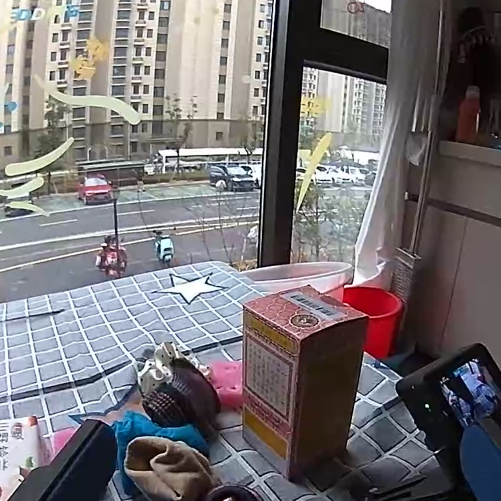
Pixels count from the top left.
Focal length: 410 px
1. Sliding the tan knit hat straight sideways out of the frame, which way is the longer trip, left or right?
right
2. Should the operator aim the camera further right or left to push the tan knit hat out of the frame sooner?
right
